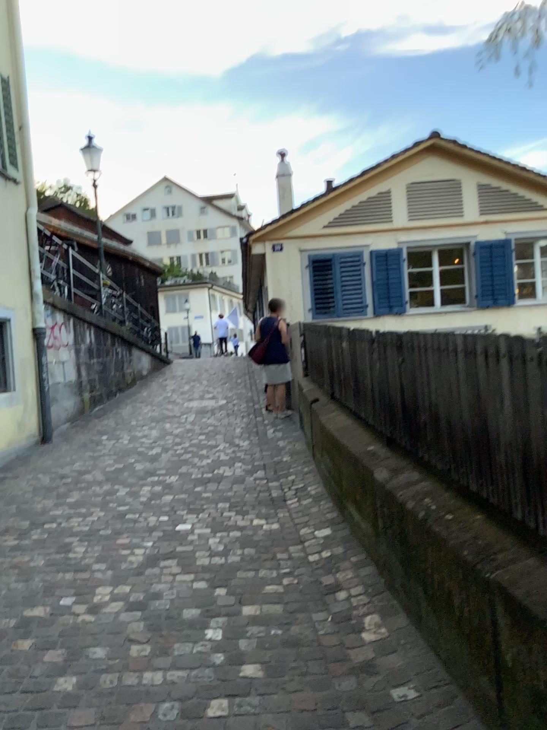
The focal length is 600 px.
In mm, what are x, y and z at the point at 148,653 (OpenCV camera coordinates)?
(-527, 1257, 2566)

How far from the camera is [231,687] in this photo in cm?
231

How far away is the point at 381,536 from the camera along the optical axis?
121 inches

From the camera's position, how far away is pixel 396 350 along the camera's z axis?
2992mm

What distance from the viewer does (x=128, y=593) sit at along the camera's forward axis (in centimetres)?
313

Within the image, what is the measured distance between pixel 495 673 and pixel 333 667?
2.59ft

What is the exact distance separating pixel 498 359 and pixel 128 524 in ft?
10.1

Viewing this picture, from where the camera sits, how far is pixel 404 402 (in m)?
2.92

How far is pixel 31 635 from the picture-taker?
8.95 ft

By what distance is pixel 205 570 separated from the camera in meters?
3.38

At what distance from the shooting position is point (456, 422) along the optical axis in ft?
7.57

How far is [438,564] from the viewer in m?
2.18

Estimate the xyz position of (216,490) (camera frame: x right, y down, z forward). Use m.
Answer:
(-0.45, 1.08, 4.91)

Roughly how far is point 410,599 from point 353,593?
450mm

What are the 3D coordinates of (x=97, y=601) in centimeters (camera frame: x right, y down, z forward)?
(-89, 124, 305)
